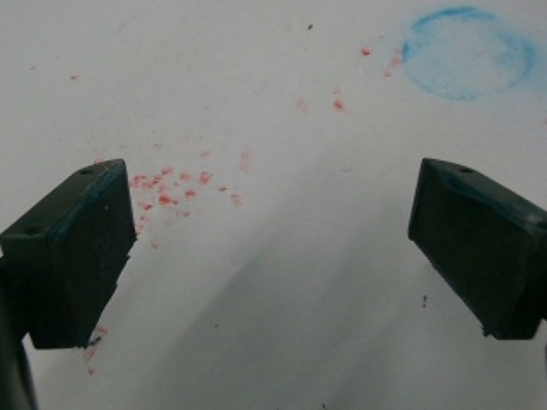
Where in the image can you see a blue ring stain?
[470,53]

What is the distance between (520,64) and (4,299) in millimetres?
173

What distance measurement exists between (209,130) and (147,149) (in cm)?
2.8

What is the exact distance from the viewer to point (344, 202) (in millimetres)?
128

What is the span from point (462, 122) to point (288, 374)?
10.4cm

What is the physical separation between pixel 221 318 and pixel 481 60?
13.5 centimetres

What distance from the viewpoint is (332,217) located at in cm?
12.6

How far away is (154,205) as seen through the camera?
0.459 feet

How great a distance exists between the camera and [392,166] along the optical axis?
0.430 feet

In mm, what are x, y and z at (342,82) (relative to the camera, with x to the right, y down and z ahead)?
(28, -50, 151)

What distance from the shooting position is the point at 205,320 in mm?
118

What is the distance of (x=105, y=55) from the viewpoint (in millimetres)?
187

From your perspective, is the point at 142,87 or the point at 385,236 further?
the point at 142,87

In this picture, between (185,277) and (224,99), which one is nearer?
(185,277)

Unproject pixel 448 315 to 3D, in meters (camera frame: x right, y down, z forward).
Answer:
(0.050, 0.031, 0.108)

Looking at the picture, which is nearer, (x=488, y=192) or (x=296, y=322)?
(x=488, y=192)

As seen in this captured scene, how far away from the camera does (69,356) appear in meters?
0.12

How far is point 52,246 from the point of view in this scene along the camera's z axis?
64 millimetres
